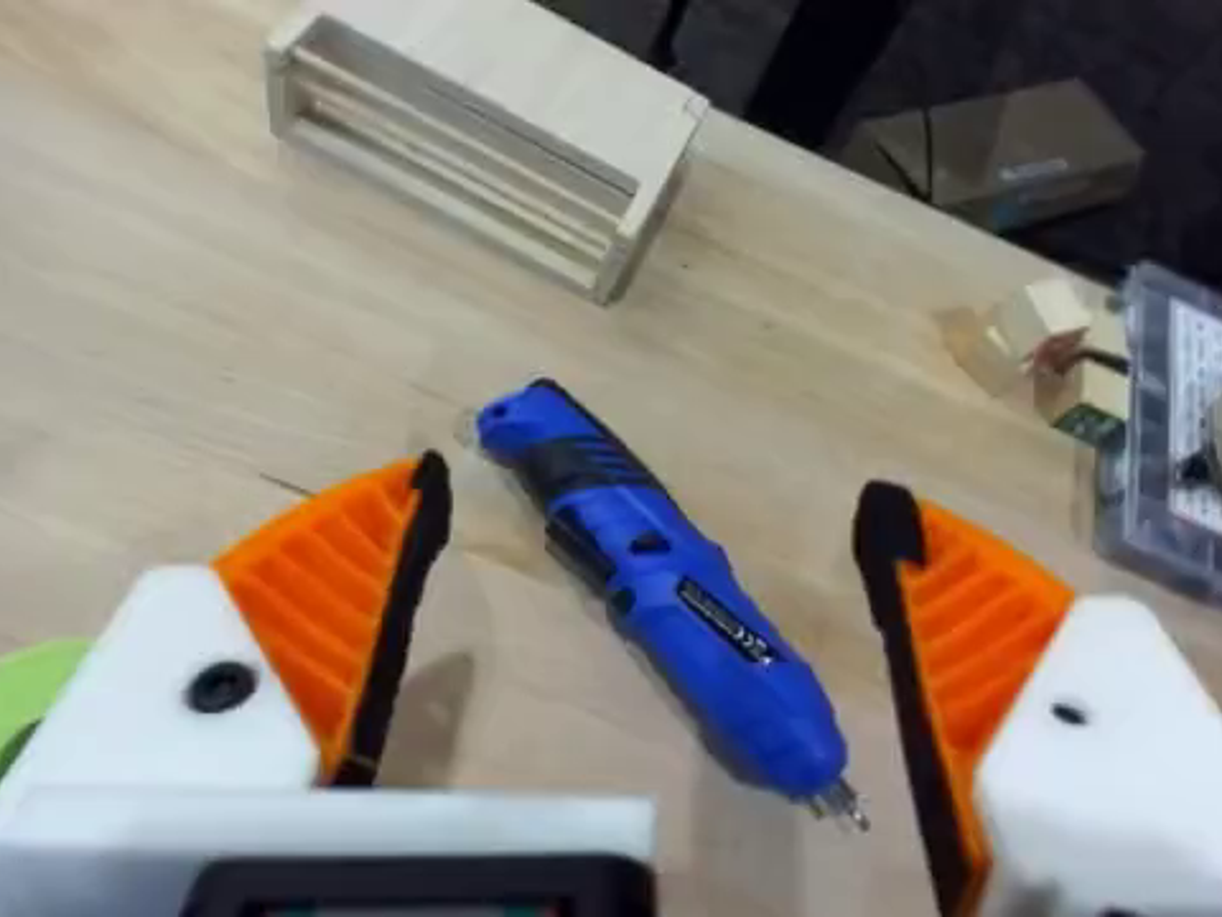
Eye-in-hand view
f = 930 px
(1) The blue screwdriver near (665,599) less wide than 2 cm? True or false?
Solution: False.
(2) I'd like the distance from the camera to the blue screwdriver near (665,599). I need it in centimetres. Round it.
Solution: Somewhere near 36 cm.
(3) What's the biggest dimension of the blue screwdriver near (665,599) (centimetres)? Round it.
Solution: around 22 cm
